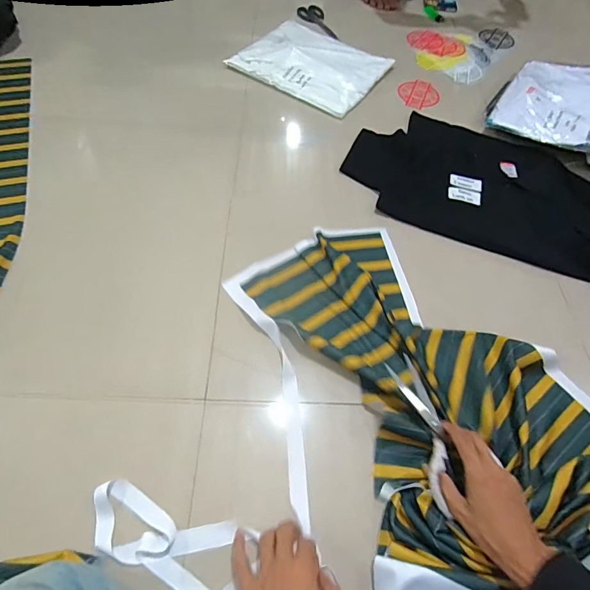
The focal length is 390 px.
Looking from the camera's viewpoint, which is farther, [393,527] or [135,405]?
[135,405]

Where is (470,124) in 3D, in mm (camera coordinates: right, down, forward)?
(452, -441, 1009)

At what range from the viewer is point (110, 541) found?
0.452 metres

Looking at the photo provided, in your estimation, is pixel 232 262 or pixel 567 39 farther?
pixel 567 39

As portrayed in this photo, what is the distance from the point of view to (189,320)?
2.032 ft

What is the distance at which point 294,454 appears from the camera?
1.707 ft

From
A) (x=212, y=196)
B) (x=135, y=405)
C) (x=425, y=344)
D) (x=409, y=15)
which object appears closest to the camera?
(x=135, y=405)

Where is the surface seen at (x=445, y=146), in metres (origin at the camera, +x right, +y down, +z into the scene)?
(0.337, -0.333, 0.874)

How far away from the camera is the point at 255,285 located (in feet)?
2.135

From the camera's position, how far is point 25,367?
56.6cm

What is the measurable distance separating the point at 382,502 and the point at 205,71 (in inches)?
43.15

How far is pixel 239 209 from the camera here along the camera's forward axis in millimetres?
754

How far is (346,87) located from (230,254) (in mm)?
535

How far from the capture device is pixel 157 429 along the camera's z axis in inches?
20.88

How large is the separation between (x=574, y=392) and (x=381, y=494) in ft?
1.129

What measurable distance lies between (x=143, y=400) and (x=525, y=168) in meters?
0.843

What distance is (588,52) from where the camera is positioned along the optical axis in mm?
1468

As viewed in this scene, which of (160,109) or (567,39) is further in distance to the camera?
(567,39)

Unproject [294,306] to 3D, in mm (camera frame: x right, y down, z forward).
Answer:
(-1, 18, 641)

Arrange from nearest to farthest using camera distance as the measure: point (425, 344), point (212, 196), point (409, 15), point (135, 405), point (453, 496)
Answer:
point (453, 496), point (135, 405), point (425, 344), point (212, 196), point (409, 15)

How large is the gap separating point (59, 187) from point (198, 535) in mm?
653

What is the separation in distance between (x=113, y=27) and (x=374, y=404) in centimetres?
117.3

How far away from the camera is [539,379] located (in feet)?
1.963
